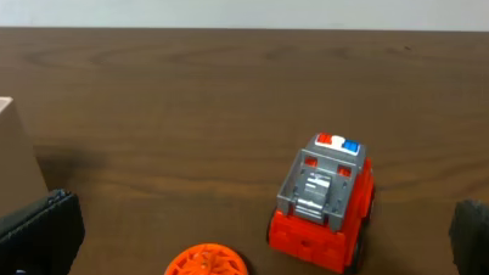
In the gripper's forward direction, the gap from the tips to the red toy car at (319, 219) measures 10.3 centimeters.
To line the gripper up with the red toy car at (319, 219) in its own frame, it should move 3.2 centimeters right and 9.6 centimeters down.
